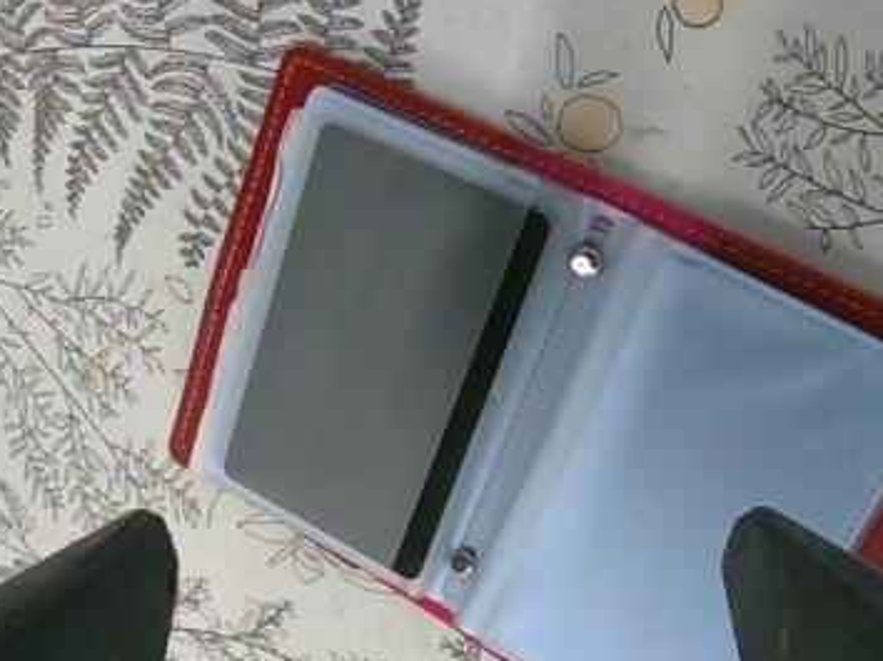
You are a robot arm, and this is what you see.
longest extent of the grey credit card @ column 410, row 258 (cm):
8.4
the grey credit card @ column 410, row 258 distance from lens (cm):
21.9
